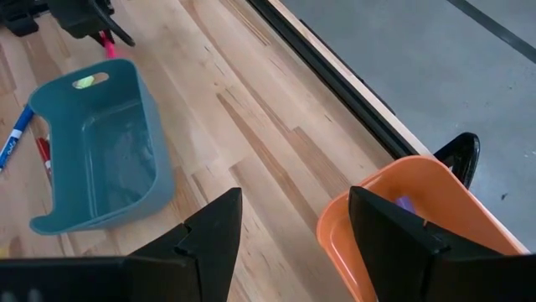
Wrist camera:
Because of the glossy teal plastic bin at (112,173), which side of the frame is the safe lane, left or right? Right.
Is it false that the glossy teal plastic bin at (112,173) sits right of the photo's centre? Yes.
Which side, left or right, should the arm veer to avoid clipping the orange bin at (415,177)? Left.
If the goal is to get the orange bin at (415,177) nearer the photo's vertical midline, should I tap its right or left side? Right.
